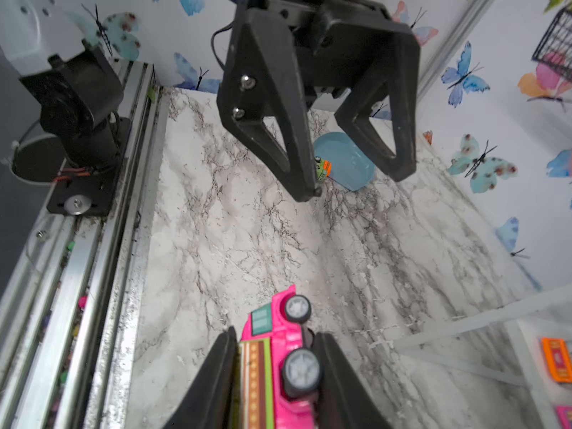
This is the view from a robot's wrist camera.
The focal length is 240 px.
**Question:** How far must I translate sideways so my jaws align with the pink toy truck seen at (278, 356)?
**Answer:** right 0.2 centimetres

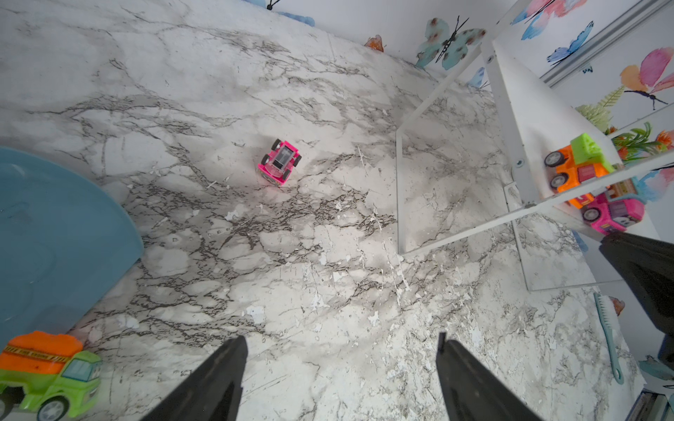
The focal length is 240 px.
**Question:** How far must I translate sideways so my jaws align with the small pink truck seen at (280, 162)?
A: left 6.1 centimetres B: right 6.1 centimetres
**Answer:** A

